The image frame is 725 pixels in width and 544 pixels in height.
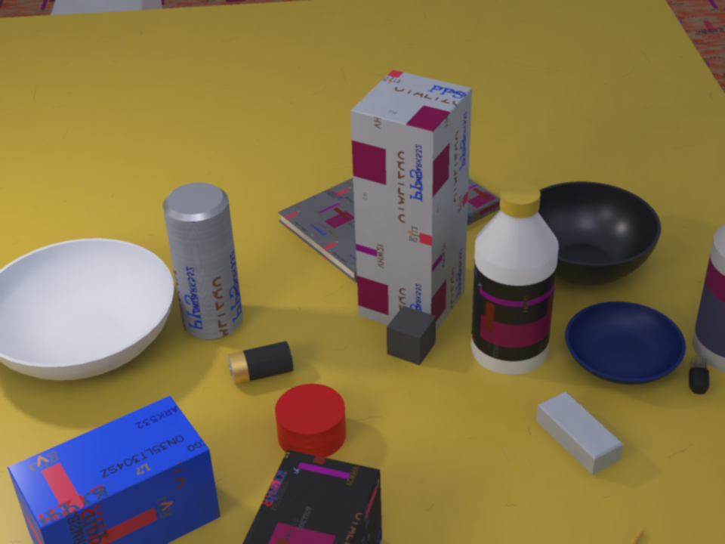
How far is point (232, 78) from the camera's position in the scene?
52.96 inches

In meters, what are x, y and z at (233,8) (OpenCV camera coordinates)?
(-0.168, -0.344, 1.489)

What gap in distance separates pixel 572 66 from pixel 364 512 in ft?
2.498

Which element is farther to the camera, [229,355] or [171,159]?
[171,159]

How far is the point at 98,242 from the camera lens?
40.33 inches

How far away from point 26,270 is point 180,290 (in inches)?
6.12

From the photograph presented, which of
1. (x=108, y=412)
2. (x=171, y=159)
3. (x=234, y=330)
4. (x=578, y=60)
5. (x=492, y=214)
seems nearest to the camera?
(x=108, y=412)

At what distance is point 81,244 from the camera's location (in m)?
1.025

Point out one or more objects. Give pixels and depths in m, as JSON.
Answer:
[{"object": "box", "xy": [121, 482], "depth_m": 0.767}, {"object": "bottle", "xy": [513, 284], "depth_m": 0.882}]

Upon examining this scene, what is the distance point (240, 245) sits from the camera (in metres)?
1.090

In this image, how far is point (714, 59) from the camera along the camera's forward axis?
3.229 meters

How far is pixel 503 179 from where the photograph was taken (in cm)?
116.5

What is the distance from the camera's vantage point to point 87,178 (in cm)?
118.8

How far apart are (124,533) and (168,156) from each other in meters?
0.530

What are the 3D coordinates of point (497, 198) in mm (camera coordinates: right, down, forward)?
(133, -72, 1120)

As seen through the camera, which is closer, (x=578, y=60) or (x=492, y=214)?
(x=492, y=214)

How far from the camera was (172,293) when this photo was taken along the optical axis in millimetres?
962

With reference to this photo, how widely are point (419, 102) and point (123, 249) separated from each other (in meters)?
0.315
